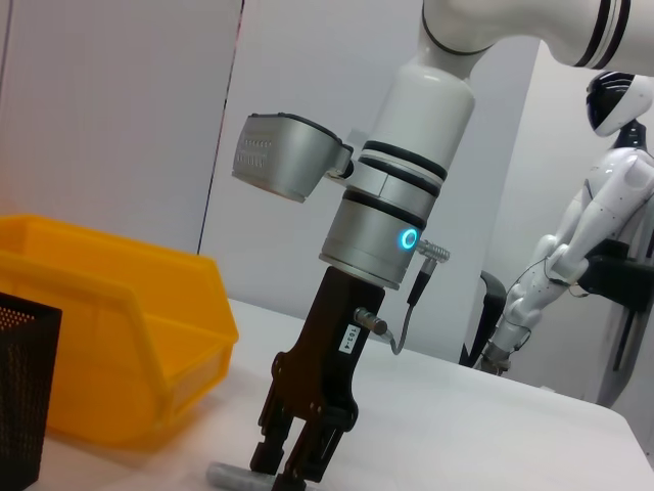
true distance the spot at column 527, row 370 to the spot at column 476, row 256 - 190.4 cm
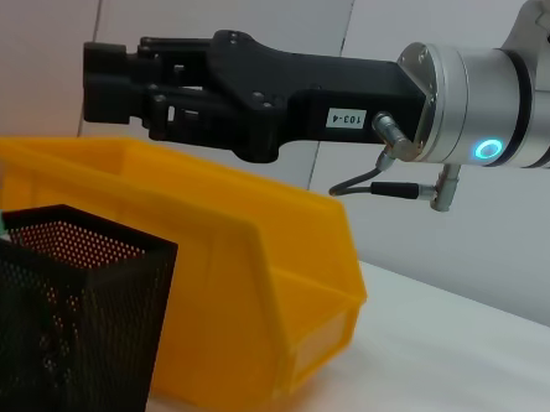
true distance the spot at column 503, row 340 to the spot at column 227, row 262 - 38.2 cm
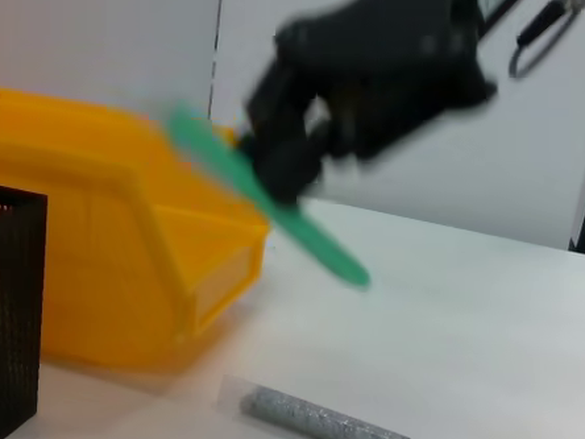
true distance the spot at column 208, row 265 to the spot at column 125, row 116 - 14.8 cm
